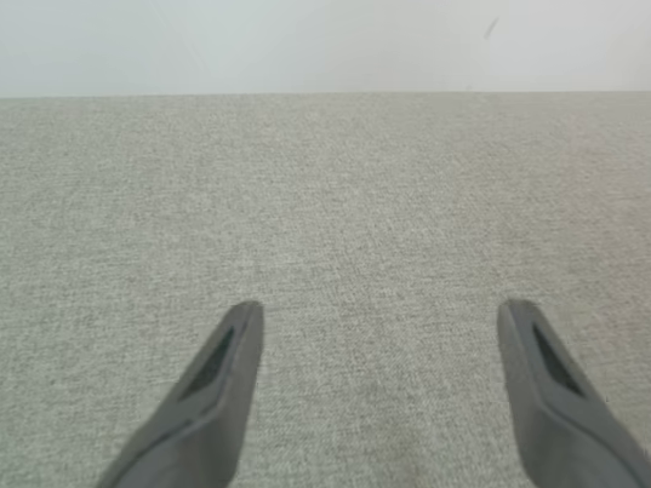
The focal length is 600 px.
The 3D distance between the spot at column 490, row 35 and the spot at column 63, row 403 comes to 473mm.
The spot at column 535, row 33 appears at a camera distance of 518mm.
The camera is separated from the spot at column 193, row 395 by 86mm.
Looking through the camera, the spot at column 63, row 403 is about 149mm away.
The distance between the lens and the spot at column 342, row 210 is 223mm.
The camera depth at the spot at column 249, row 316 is 102mm.
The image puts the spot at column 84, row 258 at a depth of 194mm.
